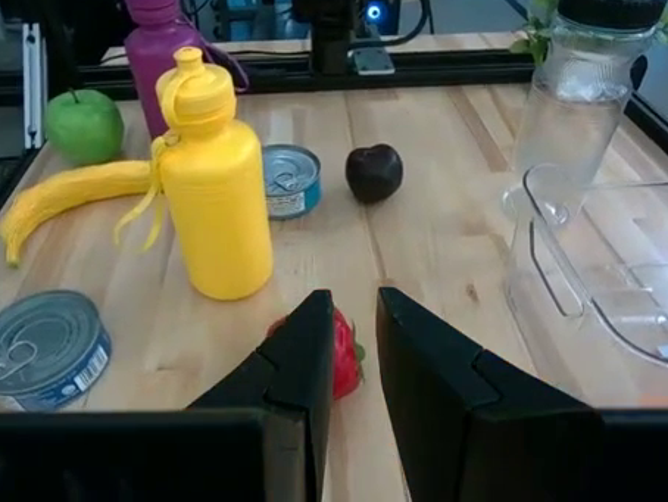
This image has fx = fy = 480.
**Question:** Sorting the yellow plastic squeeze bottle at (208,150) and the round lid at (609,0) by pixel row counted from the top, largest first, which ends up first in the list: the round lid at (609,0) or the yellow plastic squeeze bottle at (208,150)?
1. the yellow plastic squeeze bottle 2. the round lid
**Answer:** 1.

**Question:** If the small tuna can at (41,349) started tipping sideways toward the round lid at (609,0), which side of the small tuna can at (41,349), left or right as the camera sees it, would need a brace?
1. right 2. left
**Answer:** 1.

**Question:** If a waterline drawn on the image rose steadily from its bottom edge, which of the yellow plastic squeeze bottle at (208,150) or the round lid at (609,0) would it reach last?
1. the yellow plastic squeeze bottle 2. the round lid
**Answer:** 2.

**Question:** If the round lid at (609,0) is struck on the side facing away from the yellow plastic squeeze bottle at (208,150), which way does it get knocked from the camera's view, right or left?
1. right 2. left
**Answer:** 2.

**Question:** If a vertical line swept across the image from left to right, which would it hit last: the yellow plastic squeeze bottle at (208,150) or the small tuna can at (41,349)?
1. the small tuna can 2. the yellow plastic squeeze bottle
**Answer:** 2.

